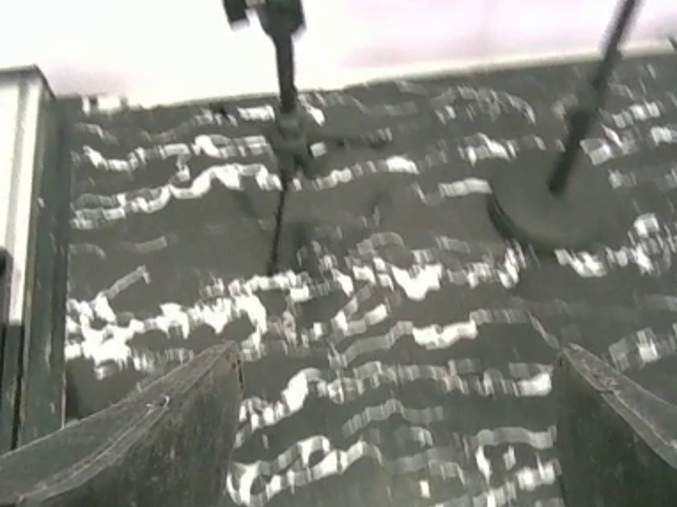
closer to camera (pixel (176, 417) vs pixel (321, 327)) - pixel (176, 417)
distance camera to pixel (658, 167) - 649 mm
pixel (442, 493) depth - 498 mm
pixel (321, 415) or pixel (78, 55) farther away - pixel (78, 55)
